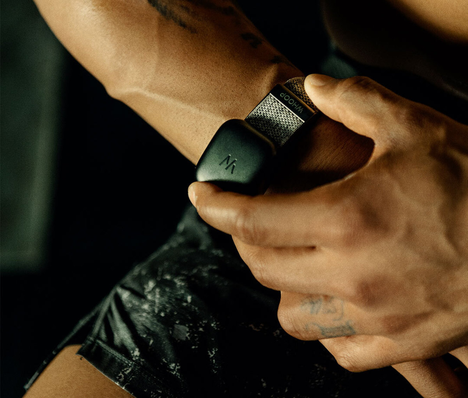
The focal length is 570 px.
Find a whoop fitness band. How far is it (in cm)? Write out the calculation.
Location: (256, 140)
Endpoints: (213, 182), (304, 78)
Apparent span = sqrt((304 - 213)^2 + (182 - 78)^2) = 138 px
True span: about 7.0 cm
Distance = focal length * true span / apparent span = 570 * 7.0 / 138 = 28.9 cm
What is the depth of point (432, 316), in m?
0.272
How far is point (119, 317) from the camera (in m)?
0.351
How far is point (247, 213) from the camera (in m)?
0.266
